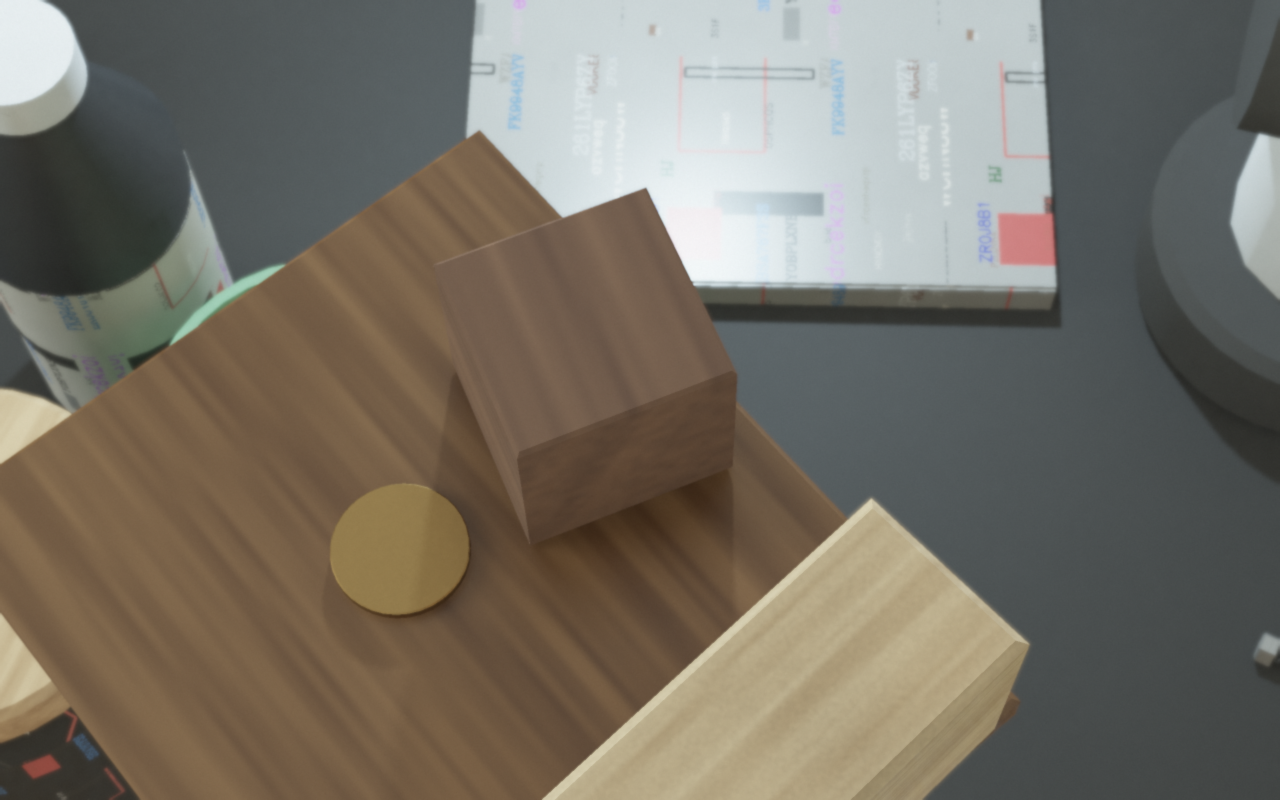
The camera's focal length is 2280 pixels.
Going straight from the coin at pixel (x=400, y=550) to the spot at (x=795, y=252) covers 36.6 cm.
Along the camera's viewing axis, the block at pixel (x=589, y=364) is 30.7 cm out.
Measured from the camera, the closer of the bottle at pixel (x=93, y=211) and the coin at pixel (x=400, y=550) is the coin.
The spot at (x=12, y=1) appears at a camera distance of 53.7 cm.
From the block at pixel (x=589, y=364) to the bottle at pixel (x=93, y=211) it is 28.4 cm.
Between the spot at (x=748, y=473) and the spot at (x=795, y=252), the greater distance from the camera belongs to the spot at (x=795, y=252).
